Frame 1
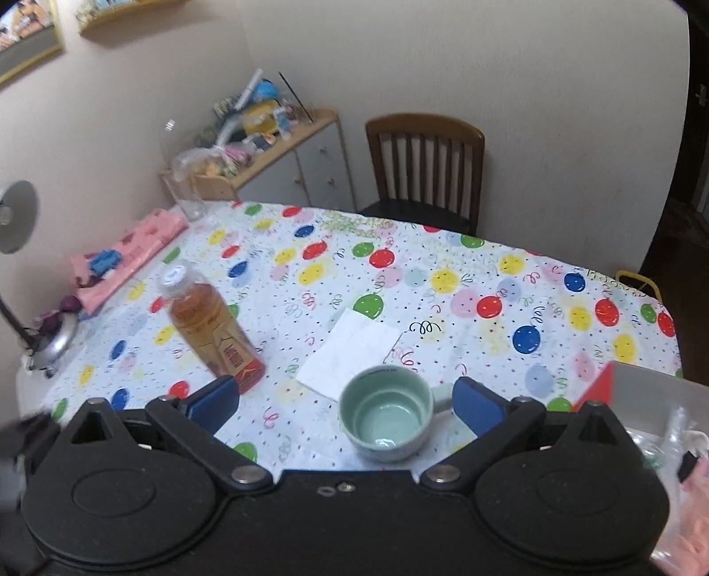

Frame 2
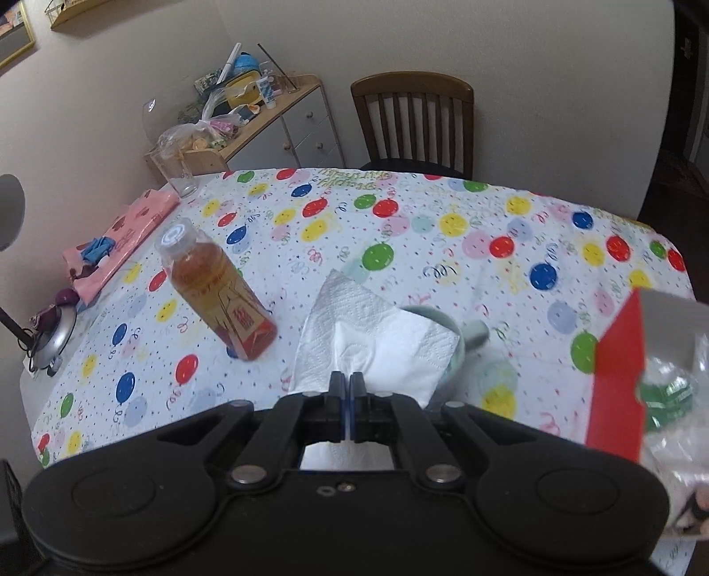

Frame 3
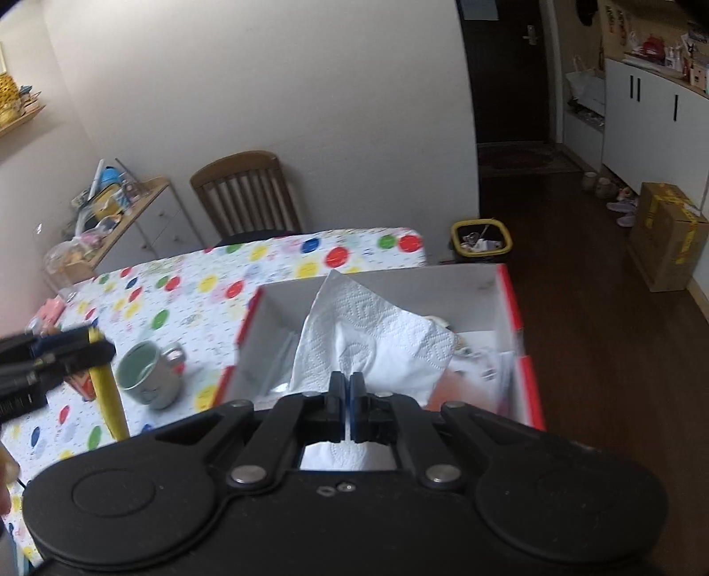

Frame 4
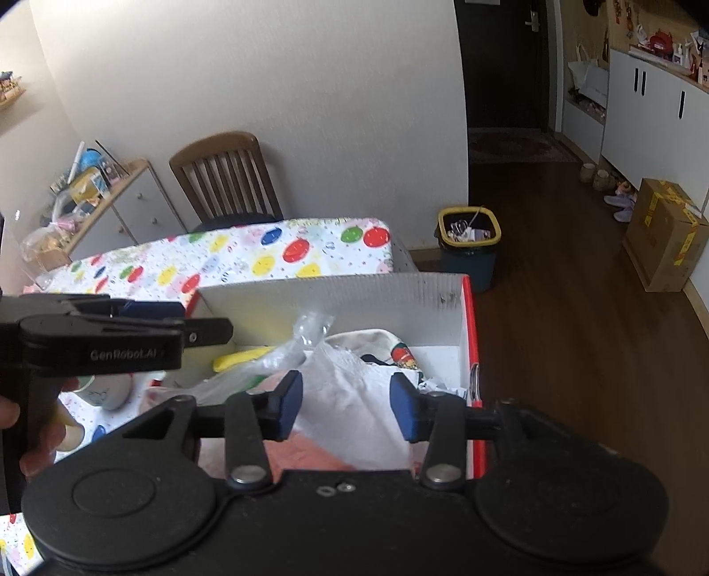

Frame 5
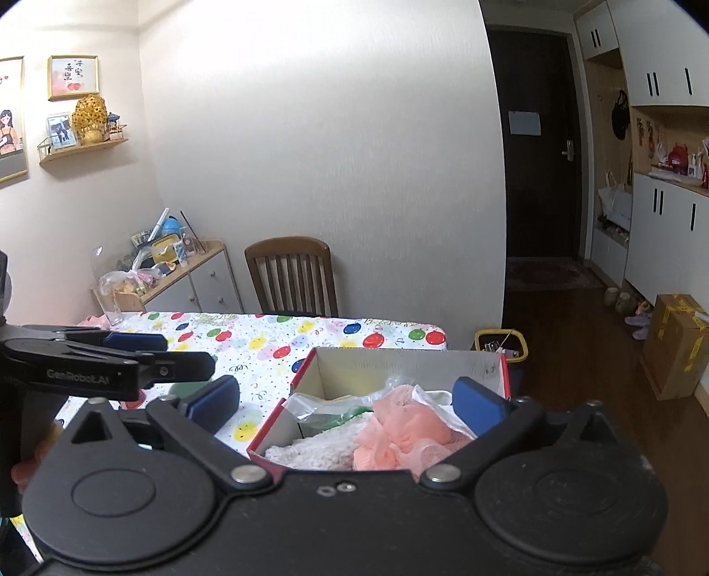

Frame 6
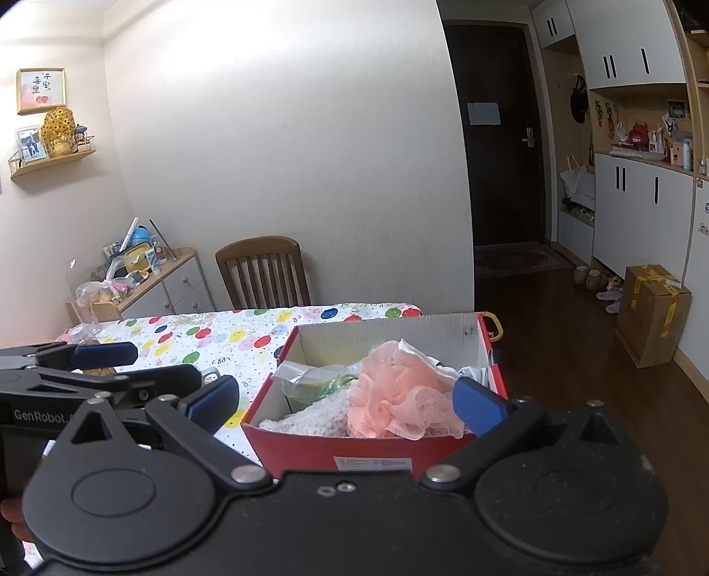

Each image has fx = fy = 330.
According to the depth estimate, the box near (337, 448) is 286 millimeters from the camera.
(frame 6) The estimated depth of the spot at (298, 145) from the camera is 1183 millimeters.
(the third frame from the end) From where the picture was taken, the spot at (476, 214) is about 1162 millimeters away.
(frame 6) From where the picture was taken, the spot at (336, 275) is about 1424 millimeters away.
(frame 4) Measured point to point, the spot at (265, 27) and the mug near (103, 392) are 1061 millimeters apart.
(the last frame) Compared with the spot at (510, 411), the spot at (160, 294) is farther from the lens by 1060 millimeters.
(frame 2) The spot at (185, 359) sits 405 millimeters from the camera.
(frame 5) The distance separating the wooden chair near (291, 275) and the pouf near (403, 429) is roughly 1236 millimeters.
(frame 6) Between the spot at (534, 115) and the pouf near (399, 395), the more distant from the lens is the spot at (534, 115).
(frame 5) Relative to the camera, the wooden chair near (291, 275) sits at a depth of 1446 millimeters.
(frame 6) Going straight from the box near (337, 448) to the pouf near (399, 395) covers 77 millimeters.
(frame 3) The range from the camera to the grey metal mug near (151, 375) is 360 millimeters.
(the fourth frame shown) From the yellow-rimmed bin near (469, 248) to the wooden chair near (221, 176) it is 961 millimeters.
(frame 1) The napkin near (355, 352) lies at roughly 405 millimeters from the camera.
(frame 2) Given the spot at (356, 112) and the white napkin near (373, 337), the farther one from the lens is the spot at (356, 112).
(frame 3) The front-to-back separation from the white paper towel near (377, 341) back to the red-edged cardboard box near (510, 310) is 94 millimeters.
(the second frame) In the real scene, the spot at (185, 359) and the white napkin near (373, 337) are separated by 337 millimeters, point to point.
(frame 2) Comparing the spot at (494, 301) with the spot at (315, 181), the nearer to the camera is the spot at (494, 301).
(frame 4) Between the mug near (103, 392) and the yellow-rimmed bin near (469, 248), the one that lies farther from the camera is the yellow-rimmed bin.
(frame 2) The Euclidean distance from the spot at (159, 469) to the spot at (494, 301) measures 362 millimeters.
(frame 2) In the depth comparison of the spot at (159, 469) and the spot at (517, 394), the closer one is the spot at (159, 469).
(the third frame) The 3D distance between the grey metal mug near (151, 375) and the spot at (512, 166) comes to 2466 millimeters.
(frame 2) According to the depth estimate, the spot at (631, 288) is 307 millimeters from the camera.
